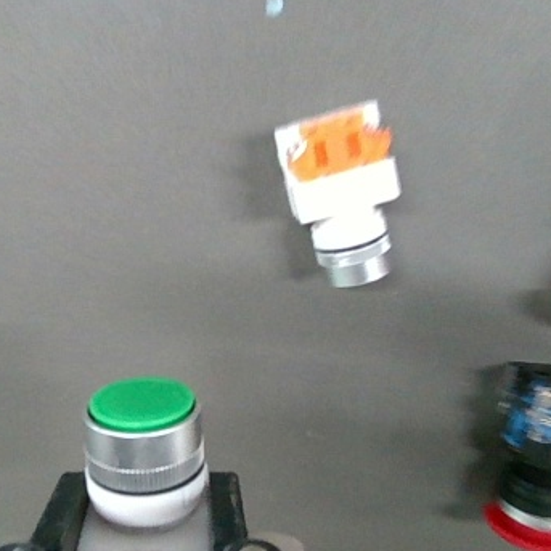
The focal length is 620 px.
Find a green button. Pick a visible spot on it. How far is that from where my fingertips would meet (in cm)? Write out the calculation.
Where the fingertips would meet: pixel (150, 536), depth ≈ 16.4 cm
Green button: pixel (140, 405), depth ≈ 14.2 cm
Forward = object depth − fingertip depth = 14.2 − 16.4 = -2.2 cm
Right of the fingertips ≈ -0.1 cm
Down from the fingertips ≈ -3.8 cm
Total distance = √(forward² + right² + down²) = √((-2.2)² + (-0.1)² + (-3.8)²) = 4.4 cm
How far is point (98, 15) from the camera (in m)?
0.234
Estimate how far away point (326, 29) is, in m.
0.234
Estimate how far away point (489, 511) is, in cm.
28.1
